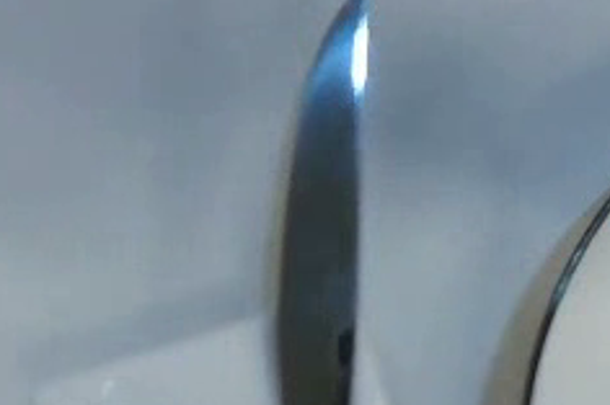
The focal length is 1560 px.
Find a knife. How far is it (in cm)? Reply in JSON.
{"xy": [324, 179], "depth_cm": 34.5}
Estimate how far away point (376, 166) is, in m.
0.35
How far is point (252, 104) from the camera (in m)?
0.35
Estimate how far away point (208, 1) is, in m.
0.36
